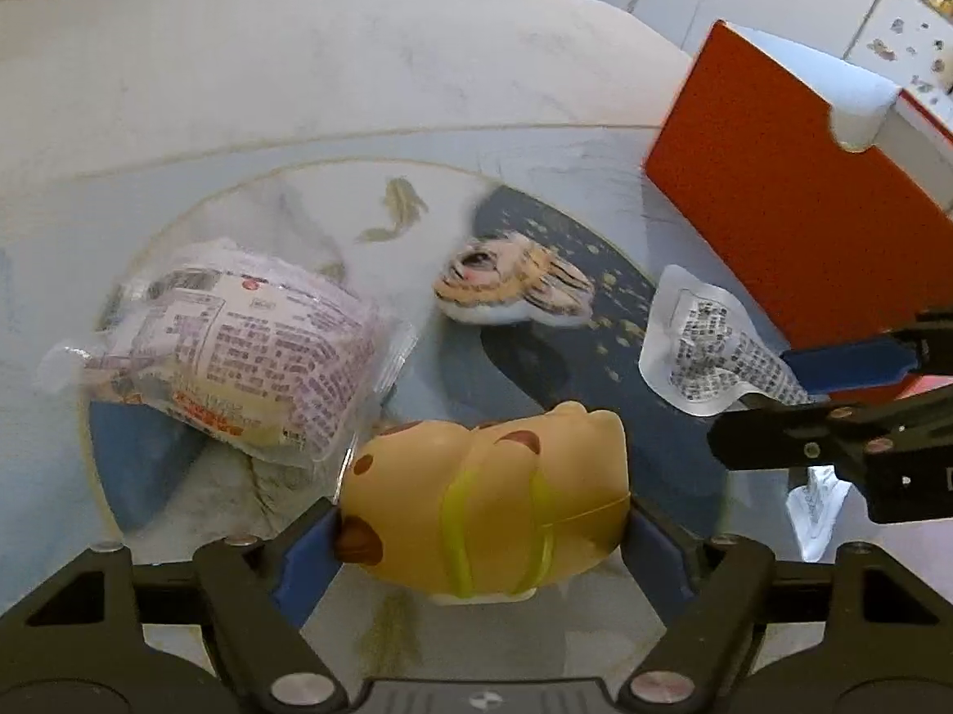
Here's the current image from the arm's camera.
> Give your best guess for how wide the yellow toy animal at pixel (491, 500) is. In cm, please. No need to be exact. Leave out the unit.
4
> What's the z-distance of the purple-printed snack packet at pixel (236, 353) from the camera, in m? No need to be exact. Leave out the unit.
0.15
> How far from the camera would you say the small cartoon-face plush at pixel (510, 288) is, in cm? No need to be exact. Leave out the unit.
22
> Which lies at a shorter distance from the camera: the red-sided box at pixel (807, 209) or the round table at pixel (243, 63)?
red-sided box
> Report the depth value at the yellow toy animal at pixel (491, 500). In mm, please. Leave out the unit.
130
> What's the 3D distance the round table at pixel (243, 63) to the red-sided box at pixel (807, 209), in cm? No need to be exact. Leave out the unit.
33
